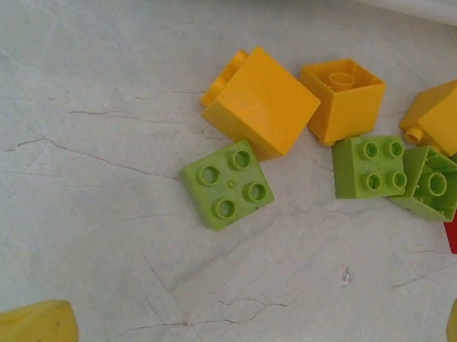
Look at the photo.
1. In this frame rotated by 180 degrees, is the lime green lego @ x=227, y=184 to the right or left of the yellow brick @ x=447, y=116?
Right
2. An arrow in the image starts at the lime green lego @ x=227, y=184 and ends at the yellow brick @ x=447, y=116. Ignoring vertical movement, which way does it point, left or right?
Right
3. For the lime green brick @ x=368, y=162 to be deleted by the crop, which half of the frame should be trimmed off, left or right?
Right
4. To tow the lime green brick @ x=368, y=162 further from the centre of the photo, which side of it should the rope be tied to, left or right?
Right
